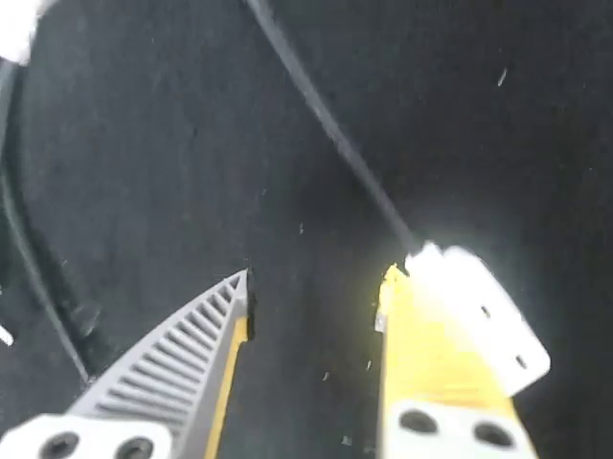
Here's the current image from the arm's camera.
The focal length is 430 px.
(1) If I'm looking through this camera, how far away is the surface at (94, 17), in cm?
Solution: Around 13.6 centimeters.
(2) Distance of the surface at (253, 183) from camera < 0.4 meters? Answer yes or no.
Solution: yes
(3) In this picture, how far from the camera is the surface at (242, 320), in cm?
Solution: 11.4 centimeters or so.
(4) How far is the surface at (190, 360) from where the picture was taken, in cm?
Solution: About 9.2 centimeters.
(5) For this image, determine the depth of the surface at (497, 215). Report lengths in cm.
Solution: I'd say 15.2 centimeters.
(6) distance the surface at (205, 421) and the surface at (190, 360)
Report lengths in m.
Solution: Looks like 0.013 meters.
